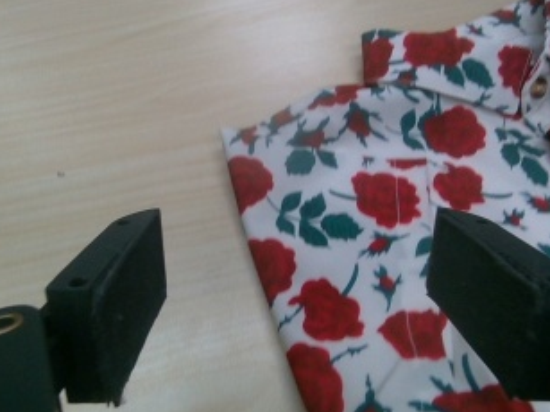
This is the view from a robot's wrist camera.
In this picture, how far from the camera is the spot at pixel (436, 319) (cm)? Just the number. 16.8
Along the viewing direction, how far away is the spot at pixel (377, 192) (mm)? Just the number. 208
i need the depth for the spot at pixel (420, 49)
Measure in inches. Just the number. 9.3
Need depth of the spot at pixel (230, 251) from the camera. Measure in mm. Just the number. 190
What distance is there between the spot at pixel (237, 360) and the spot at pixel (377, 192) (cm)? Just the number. 11.0
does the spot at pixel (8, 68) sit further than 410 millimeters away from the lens no
